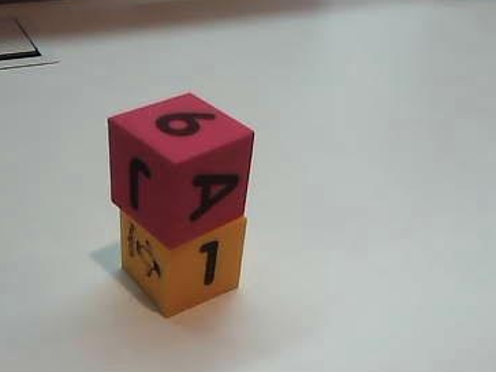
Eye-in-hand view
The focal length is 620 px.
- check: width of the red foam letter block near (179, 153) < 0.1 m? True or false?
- true
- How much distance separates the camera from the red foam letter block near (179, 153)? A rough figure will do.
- ~28 cm
